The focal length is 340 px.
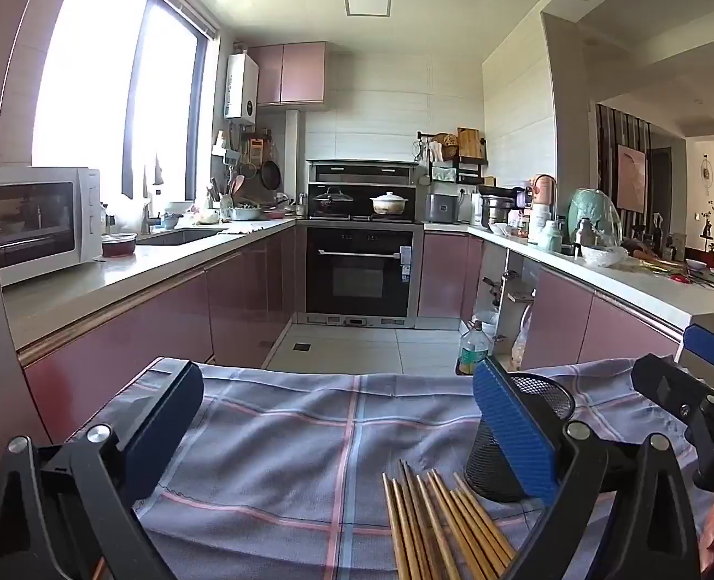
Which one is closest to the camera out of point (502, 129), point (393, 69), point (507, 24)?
point (507, 24)

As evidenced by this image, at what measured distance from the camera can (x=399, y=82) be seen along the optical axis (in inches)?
97.71

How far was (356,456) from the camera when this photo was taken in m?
0.307

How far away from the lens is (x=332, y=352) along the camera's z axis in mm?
2087

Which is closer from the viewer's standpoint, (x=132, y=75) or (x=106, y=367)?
(x=106, y=367)

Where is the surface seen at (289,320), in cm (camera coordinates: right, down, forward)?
(-48.4, 22.3, 239.0)

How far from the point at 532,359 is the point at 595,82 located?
2.889m

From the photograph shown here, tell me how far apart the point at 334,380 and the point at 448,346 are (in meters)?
1.901

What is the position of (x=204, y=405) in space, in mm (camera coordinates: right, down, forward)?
(-176, 138, 350)

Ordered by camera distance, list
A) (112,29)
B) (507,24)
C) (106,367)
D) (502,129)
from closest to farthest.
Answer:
(106,367) → (112,29) → (507,24) → (502,129)

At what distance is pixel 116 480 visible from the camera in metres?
0.055

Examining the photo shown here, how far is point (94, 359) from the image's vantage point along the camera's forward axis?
478 mm

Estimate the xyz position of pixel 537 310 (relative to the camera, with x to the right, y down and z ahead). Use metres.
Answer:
(0.762, 0.096, 1.278)

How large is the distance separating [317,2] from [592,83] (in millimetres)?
2667

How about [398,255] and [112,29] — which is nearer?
[112,29]

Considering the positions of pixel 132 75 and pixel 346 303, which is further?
pixel 346 303

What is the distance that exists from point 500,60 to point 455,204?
1.251 m

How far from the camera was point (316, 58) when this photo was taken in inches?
87.00

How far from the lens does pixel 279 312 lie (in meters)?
2.027

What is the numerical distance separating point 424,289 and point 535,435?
236.9cm

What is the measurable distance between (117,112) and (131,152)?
233 millimetres

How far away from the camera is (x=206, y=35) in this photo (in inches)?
65.31

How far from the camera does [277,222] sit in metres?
2.029
